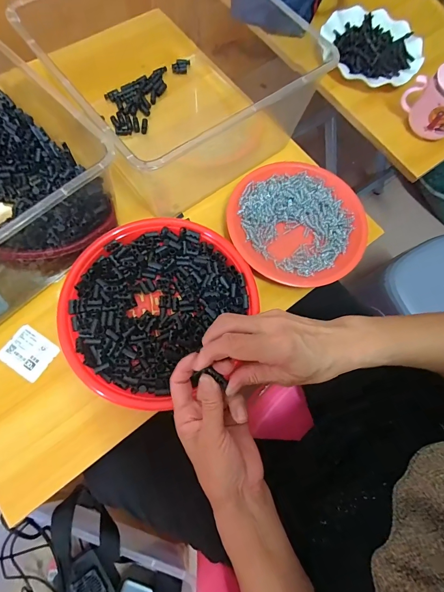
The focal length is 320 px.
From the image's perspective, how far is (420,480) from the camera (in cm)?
27.1

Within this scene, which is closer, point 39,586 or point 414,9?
point 39,586

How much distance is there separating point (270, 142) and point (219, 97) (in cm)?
12.8

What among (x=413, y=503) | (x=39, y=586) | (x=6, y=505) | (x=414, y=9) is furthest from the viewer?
(x=414, y=9)

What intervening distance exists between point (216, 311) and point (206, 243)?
97 mm

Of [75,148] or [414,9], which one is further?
[414,9]

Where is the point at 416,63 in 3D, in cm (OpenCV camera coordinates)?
(34.2, -41.0, 56.5)

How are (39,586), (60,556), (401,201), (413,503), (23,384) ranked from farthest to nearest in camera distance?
1. (401,201)
2. (39,586)
3. (60,556)
4. (23,384)
5. (413,503)

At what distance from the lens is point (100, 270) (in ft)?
1.356

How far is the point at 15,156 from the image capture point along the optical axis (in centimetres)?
45.5

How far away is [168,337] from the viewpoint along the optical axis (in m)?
0.398

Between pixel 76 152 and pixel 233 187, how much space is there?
0.791ft

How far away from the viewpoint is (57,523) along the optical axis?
455 millimetres

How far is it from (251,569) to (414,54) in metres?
0.795

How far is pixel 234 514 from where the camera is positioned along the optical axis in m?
0.278

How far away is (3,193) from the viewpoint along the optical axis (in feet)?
1.498

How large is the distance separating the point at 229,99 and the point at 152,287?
359 mm

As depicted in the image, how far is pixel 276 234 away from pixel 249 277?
9.1 centimetres

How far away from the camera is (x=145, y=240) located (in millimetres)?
432

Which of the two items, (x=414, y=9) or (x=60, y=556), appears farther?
(x=414, y=9)

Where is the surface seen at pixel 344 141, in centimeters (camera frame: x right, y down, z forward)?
(42.8, -53.7, 111.8)

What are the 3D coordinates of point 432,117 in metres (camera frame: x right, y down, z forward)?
(0.324, -0.275, 0.494)

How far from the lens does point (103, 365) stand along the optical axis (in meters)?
0.372
